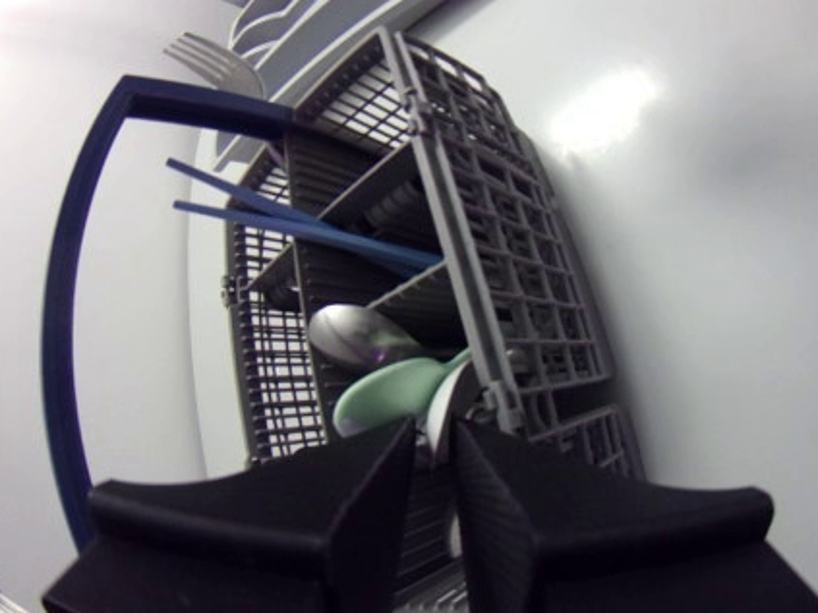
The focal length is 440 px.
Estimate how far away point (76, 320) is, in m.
0.483
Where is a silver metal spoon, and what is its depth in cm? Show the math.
Location: (364, 333)
Endpoints: (348, 368), (382, 316)
Size in pixels = √((382 - 348)² + (368 - 316)²) = 62 px
Real size ≈ 2.3 cm
Distance = focal length × real size / size in pixels = 440 × 2.3 / 62 = 16.3 cm
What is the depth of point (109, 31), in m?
0.616
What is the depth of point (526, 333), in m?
0.131
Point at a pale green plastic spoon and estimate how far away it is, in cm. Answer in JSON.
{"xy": [383, 401], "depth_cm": 11.0}
